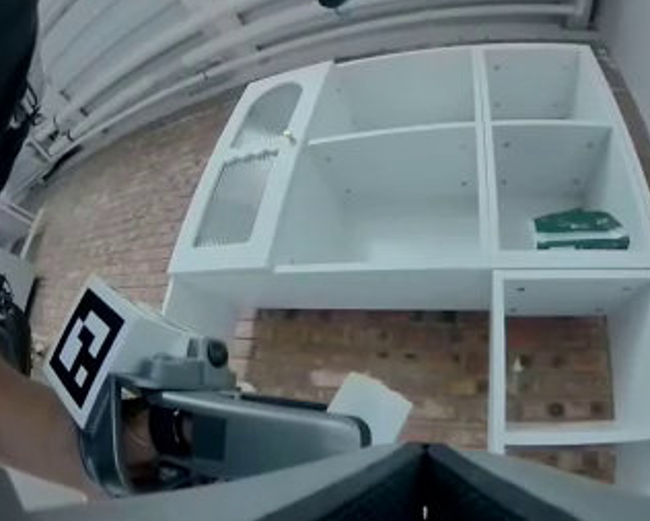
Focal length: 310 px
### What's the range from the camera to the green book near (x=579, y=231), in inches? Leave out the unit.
16.1

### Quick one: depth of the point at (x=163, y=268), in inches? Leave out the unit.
54.5

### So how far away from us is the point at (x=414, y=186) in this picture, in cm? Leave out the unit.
81.6

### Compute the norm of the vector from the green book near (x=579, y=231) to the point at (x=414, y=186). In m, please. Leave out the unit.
0.472

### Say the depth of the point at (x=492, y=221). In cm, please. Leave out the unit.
47.5

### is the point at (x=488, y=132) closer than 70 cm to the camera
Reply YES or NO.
YES.

